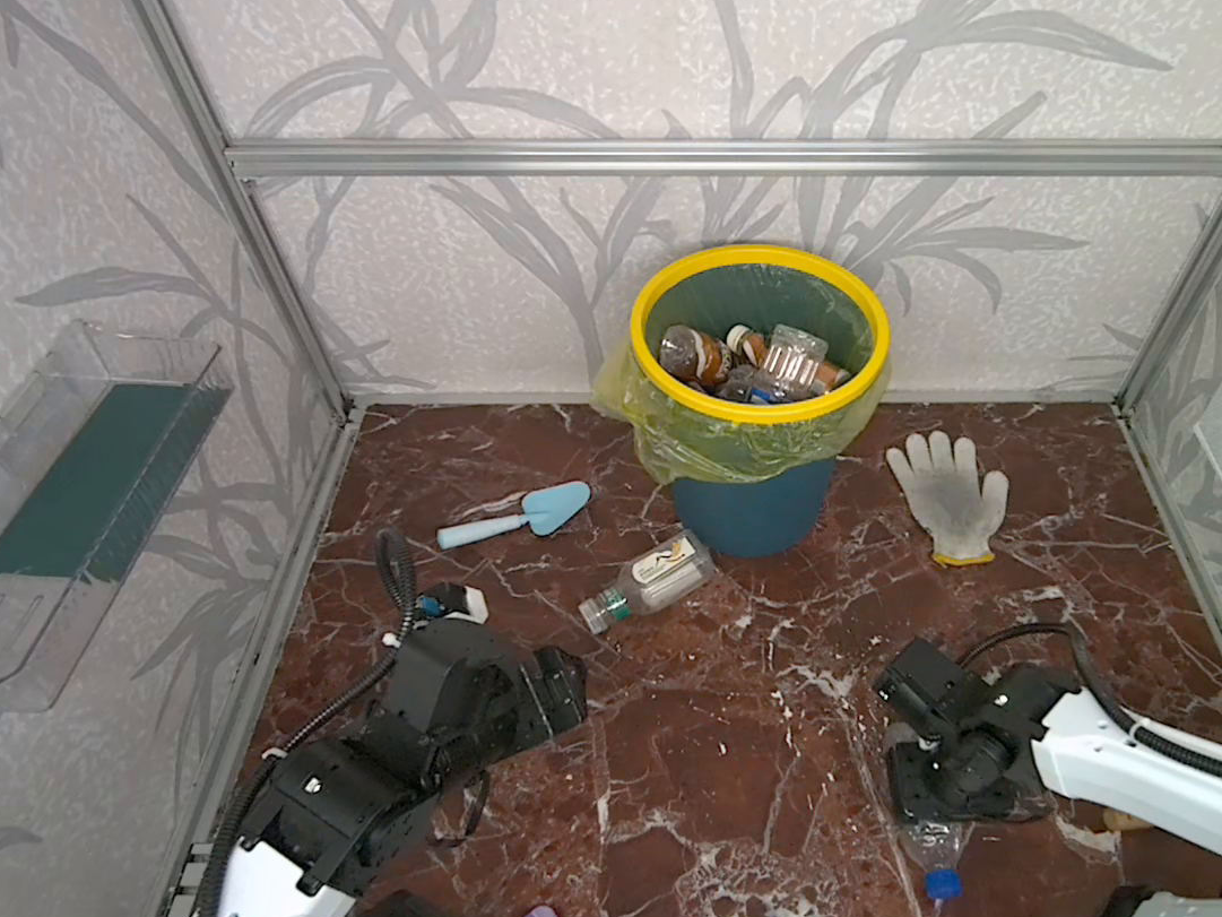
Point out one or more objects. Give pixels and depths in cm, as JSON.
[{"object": "clear bottle green cap", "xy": [649, 578], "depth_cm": 98.4}, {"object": "yellow plastic bin liner", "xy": [677, 442], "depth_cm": 88.0}, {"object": "white knitted work glove", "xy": [962, 505], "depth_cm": 110.5}, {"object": "teal bin with yellow rim", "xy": [755, 519], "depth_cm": 110.5}]
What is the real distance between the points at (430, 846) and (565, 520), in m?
0.42
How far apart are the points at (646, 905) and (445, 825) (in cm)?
22.0
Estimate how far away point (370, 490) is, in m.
1.14
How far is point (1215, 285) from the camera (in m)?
1.09
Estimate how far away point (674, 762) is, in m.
0.90
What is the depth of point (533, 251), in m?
1.09
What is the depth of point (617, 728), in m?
0.92
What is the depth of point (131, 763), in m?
0.84
